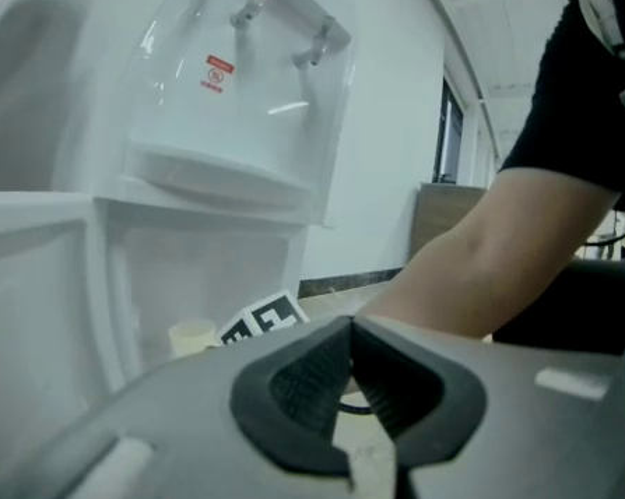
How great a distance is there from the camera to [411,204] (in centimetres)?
137.5

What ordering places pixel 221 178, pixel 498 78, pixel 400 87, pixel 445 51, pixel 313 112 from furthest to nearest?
pixel 498 78 > pixel 445 51 > pixel 400 87 > pixel 313 112 > pixel 221 178

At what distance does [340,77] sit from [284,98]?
0.361 ft

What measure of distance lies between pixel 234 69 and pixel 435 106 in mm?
1878

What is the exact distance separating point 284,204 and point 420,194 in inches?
53.62

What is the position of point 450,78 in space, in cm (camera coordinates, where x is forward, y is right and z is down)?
(180.8, 176.1, -217.4)

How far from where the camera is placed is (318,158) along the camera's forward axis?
28.6cm

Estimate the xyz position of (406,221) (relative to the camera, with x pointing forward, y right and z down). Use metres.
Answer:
(1.371, 0.655, -0.186)

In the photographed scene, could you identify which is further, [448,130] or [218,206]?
[448,130]

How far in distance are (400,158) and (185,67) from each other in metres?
1.27

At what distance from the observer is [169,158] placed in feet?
0.51

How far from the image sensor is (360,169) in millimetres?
960

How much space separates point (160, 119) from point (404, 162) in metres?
1.34

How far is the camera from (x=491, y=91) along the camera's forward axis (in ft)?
6.46

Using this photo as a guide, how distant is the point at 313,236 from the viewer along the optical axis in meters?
0.89

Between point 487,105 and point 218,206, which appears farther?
point 487,105

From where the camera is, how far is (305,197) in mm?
271

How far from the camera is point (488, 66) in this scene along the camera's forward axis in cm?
156.1

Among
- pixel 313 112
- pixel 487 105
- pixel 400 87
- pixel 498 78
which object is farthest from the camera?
pixel 487 105

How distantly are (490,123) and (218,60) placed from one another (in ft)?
15.93

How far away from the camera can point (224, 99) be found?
0.647 ft

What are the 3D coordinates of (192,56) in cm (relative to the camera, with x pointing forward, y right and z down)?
(15.6, -13.8, -19.8)

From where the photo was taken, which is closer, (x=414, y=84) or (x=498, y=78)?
(x=414, y=84)
